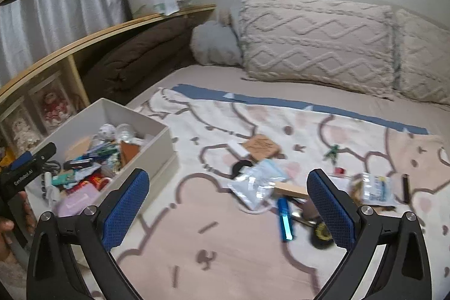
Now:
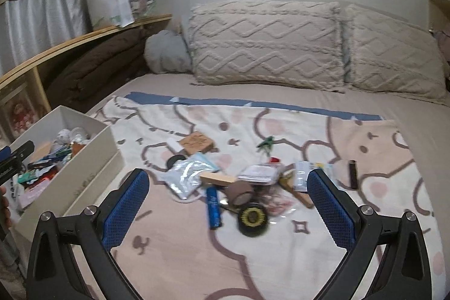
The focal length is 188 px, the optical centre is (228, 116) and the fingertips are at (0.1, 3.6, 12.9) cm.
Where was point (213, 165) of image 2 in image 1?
[282, 173]
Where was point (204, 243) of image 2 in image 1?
[277, 257]
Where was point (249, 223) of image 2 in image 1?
[322, 236]
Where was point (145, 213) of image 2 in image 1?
[210, 225]
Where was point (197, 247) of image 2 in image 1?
[269, 261]
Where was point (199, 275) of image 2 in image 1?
[271, 290]
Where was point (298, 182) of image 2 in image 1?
[365, 195]
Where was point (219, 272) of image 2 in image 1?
[291, 286]
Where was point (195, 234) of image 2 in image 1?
[266, 248]
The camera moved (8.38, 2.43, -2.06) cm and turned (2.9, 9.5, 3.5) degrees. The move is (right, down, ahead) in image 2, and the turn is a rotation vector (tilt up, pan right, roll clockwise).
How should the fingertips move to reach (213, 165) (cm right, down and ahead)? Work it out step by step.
Match in image 1: (282, 173)
Lens distortion: too large to triangulate
Depth: about 36.3 cm
Right of the camera: about -3.1 cm
Down from the camera: about 9.6 cm
From the fingertips = (right, down, depth) - fingertips = (-3.1, 9.6, 36.3) - (0.1, 3.6, 12.9) = (-3.2, 6.0, 23.4) cm
Would the fingertips close on that exact spot? no
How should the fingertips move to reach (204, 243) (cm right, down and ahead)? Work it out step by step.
Match in image 1: (277, 257)
Lens distortion: too large to triangulate
Depth: about 22.9 cm
Right of the camera: about -3.6 cm
Down from the camera: about 18.7 cm
From the fingertips = (right, down, depth) - fingertips = (-3.6, 18.7, 22.9) - (0.1, 3.6, 12.9) = (-3.7, 15.1, 10.0) cm
Would the fingertips close on that exact spot? no
